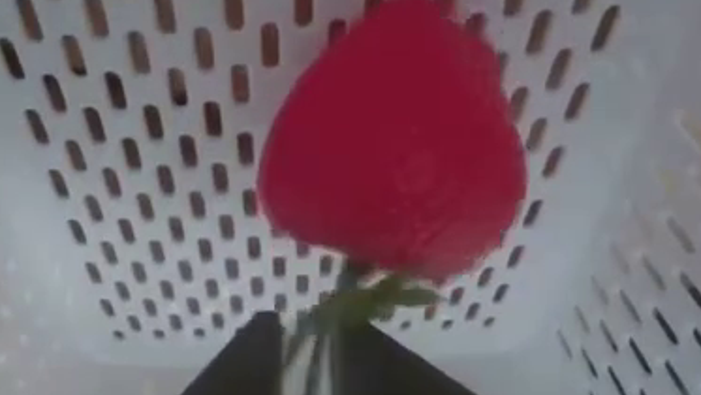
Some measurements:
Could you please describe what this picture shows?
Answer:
A blurry red object with a green stem and leaves, resembling a rose, is seen near dark gripper fingers against a white plastic basket with many slots.
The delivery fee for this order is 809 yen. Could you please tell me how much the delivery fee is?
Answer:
809 yen
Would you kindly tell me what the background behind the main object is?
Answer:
A white slotted plastic basket
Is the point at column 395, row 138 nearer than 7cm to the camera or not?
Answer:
No
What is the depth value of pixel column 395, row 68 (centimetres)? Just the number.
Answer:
11.2
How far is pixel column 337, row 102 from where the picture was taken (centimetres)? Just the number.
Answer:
11.2
